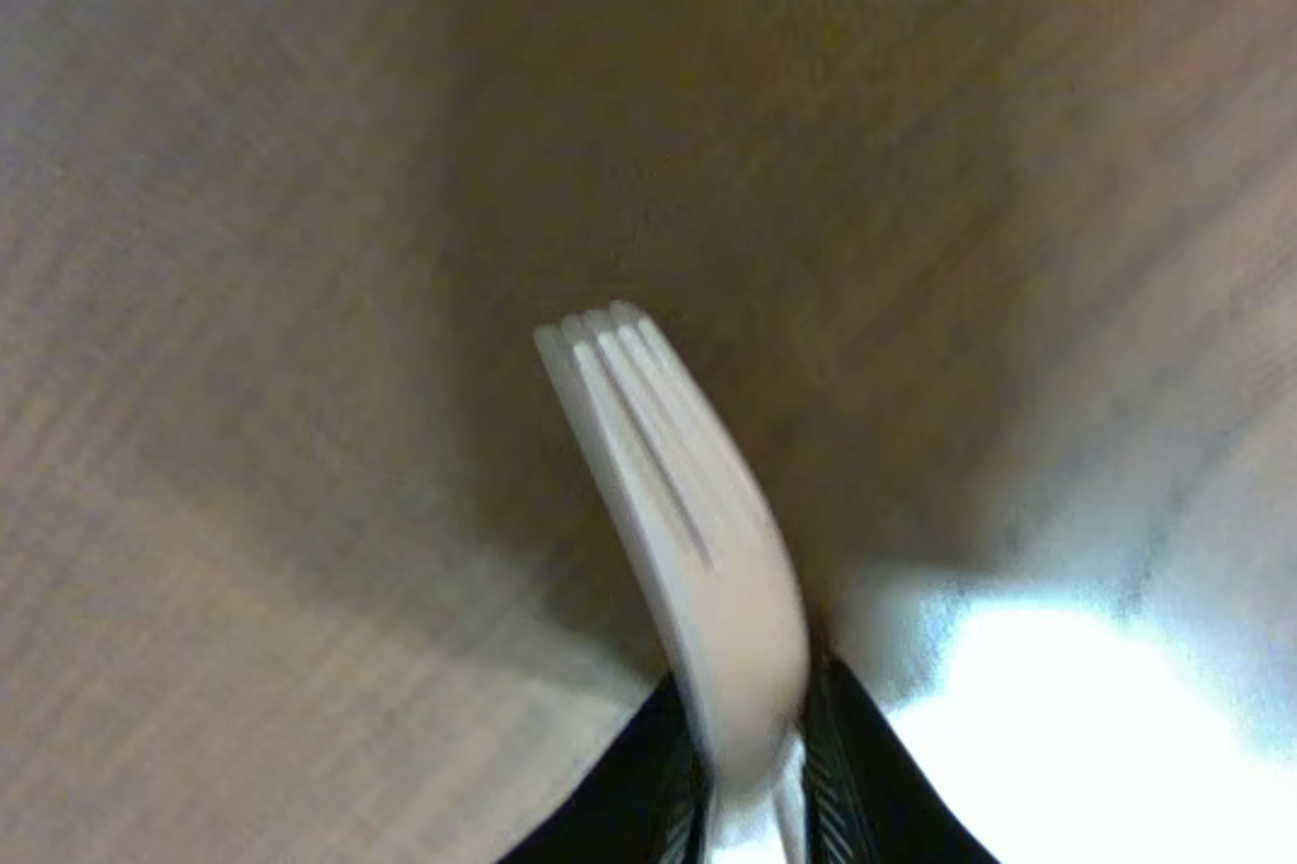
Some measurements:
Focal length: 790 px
Could you estimate how far the fork seen at (698, 528) is from the camera? Tell me briefly. The depth is 3.3 inches.
The fork seen at (698, 528) — how wide is it in reality? Tell me briefly. Somewhere near 0.6 inches.
